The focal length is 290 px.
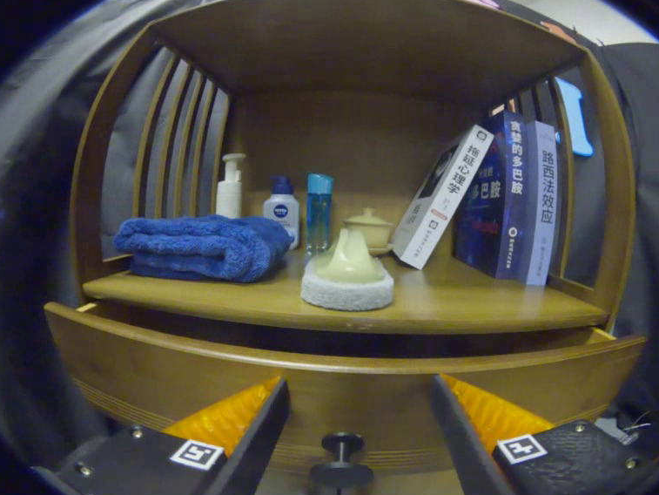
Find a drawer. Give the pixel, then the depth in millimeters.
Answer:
(161, 368), 141 millimeters

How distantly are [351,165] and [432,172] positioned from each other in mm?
151

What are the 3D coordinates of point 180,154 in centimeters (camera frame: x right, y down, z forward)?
(-23.4, -17.0, 38.0)

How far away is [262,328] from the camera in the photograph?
210 mm

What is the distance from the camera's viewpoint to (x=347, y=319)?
19.1 centimetres

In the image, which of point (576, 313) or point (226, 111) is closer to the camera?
point (576, 313)

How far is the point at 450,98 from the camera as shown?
18.21 inches

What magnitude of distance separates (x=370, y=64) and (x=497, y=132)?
0.796 ft

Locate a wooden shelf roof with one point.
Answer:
(361,32)

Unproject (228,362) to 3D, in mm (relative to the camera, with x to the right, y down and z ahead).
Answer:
(-57, 69, 137)

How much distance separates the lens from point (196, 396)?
0.454 feet

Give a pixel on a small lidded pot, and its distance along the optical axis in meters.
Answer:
[369,227], 0.416 meters

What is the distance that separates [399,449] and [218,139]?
23.39 inches

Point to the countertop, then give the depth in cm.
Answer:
[474, 302], 22.5 cm

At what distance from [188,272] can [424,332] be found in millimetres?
224

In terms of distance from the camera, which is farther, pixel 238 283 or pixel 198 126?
pixel 198 126

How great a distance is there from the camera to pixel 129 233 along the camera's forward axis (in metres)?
0.254

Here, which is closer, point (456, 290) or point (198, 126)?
point (456, 290)

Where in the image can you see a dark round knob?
(341, 459)

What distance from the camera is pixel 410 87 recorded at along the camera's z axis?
447mm

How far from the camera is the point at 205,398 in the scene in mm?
138

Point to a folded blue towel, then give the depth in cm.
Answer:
(202, 248), 24.5 cm

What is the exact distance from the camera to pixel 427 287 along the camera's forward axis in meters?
0.278
